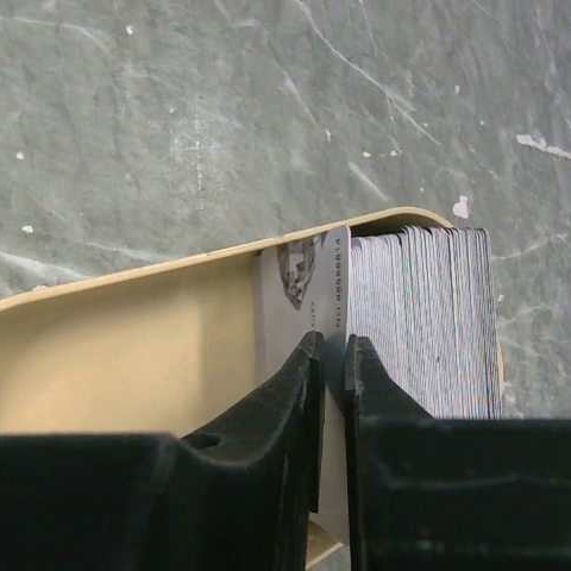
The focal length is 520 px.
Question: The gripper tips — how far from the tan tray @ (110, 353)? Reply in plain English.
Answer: Something like 3.0 inches.

